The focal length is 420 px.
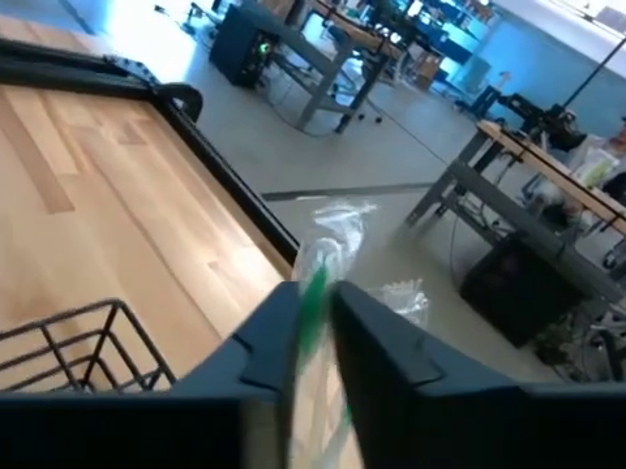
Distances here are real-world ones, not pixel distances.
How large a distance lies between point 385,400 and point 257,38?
10.888ft

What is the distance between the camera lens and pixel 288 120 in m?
3.217

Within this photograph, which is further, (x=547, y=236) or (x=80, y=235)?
(x=547, y=236)

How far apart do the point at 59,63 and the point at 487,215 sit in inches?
115.53

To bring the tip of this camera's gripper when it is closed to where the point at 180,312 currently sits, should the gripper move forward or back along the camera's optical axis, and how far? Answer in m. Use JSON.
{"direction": "forward", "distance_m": 0.220}

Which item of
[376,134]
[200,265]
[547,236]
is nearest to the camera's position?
[200,265]

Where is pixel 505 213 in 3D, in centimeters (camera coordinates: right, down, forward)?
(112.4, -12.7, 257.2)

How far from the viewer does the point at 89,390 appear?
248mm

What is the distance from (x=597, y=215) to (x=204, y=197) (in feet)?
8.218

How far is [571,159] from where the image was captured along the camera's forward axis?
261.3 centimetres

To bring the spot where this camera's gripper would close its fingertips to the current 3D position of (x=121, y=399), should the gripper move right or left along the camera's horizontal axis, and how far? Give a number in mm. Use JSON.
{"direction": "left", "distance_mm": 18}

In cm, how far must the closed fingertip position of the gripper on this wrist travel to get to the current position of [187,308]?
25.3

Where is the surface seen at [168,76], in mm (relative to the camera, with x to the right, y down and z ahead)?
(-926, -1018, 2654)

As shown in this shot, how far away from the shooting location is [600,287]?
7.531ft

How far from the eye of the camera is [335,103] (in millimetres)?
3469

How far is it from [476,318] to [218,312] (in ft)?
7.994

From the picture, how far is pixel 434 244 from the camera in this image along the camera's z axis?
2.994 metres

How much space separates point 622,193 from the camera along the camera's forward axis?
266.9 centimetres

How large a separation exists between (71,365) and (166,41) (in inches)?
130.93

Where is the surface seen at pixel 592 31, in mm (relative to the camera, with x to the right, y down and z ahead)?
(2592, -1884, 4090)

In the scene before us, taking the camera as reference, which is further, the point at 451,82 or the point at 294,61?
the point at 451,82

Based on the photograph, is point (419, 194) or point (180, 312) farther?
point (419, 194)

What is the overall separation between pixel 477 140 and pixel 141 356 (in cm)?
278.0

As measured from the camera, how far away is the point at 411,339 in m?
0.075

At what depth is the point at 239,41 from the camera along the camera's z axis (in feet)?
10.134

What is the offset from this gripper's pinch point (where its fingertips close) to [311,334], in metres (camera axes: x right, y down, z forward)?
(-0.003, 0.007, -0.006)

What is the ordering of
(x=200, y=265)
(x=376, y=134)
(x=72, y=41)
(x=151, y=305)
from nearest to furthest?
(x=151, y=305)
(x=200, y=265)
(x=72, y=41)
(x=376, y=134)
